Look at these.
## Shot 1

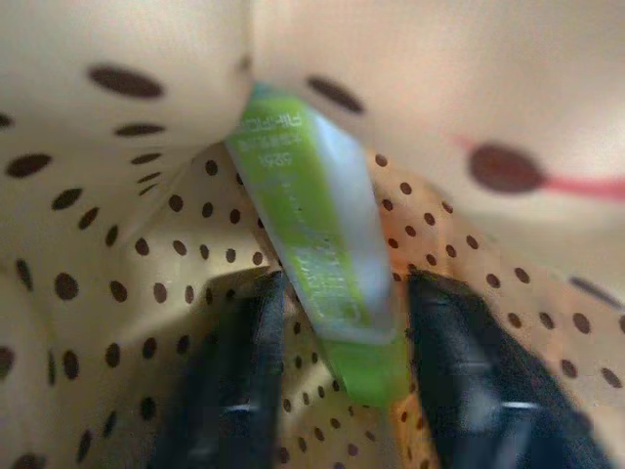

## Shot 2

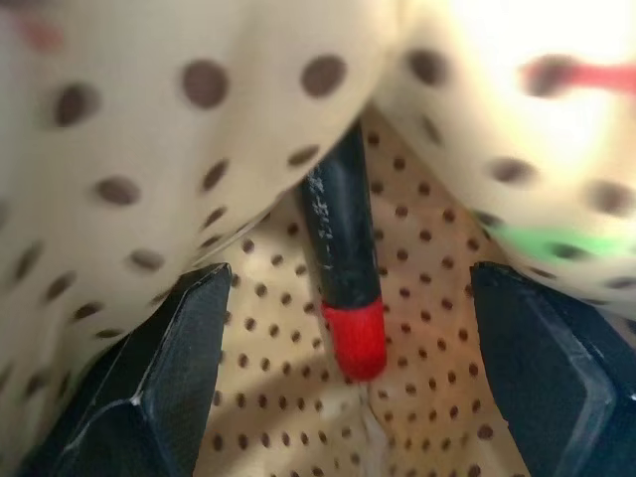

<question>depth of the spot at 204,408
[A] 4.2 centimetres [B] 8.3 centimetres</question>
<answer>B</answer>
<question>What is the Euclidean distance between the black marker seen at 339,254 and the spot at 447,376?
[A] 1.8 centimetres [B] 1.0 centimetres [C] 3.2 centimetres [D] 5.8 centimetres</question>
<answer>D</answer>
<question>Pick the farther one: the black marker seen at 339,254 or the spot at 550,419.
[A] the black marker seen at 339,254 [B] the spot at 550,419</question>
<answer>A</answer>
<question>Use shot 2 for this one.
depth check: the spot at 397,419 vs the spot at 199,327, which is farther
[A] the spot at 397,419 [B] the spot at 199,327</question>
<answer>A</answer>
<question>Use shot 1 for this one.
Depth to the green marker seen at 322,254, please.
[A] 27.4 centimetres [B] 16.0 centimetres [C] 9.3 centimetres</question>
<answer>C</answer>
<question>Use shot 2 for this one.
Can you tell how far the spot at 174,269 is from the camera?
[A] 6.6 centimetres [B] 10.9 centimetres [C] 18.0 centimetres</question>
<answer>A</answer>
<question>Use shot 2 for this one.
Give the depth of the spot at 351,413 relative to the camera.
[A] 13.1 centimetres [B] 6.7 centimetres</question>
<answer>A</answer>
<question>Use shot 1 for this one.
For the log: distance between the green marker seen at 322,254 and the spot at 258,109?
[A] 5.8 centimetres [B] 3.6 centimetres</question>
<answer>B</answer>
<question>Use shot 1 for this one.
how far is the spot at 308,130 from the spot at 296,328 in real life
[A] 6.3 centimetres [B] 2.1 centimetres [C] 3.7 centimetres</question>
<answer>A</answer>
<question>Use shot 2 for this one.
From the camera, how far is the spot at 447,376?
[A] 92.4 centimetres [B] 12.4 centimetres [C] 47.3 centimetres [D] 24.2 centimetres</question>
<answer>B</answer>
